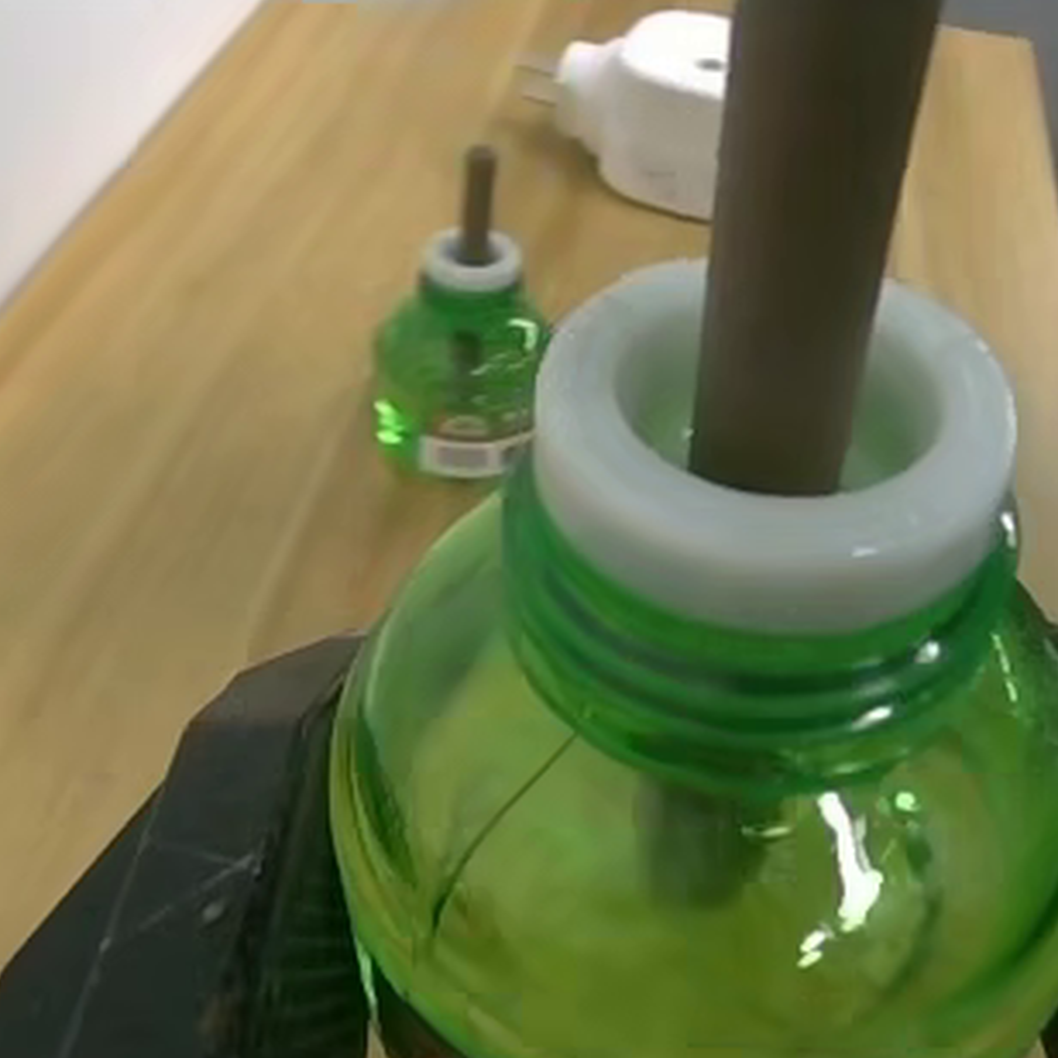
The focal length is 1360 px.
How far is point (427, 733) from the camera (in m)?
0.070
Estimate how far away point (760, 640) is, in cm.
6.0
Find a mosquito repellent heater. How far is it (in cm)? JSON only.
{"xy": [661, 97], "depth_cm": 39.9}
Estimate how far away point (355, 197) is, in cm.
42.9
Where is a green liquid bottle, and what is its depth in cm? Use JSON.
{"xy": [712, 912], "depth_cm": 6.5}
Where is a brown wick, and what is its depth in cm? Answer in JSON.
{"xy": [822, 142], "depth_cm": 5.5}
